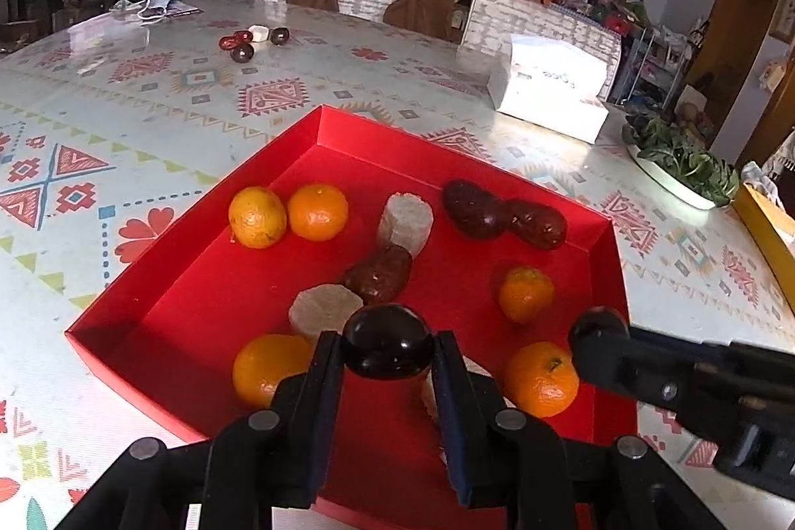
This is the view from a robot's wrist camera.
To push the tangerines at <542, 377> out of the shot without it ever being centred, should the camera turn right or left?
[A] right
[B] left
[B] left
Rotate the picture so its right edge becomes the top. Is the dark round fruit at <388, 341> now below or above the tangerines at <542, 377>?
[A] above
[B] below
[B] below
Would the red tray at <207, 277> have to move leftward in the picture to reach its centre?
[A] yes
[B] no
[B] no
